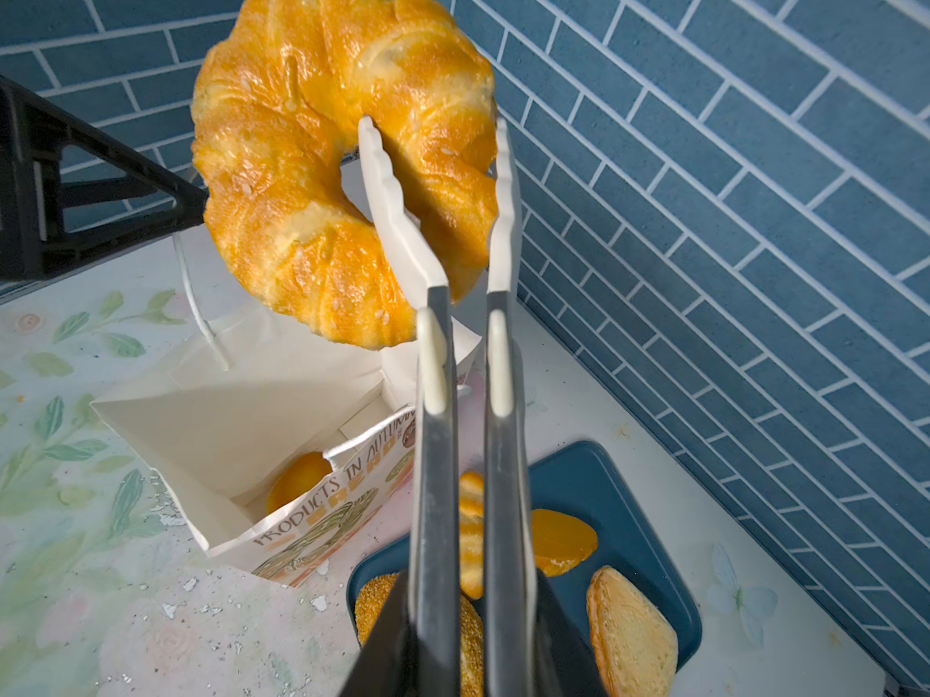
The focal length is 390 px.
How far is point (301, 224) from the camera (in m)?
0.154
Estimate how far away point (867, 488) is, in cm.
45.3
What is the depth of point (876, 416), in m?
0.408
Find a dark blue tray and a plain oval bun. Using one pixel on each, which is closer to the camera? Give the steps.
Dark blue tray: at (577, 485), depth ≈ 56.4 cm
Plain oval bun: at (631, 630), depth ≈ 44.3 cm
Depths: 44.3 < 56.4
Closer: plain oval bun
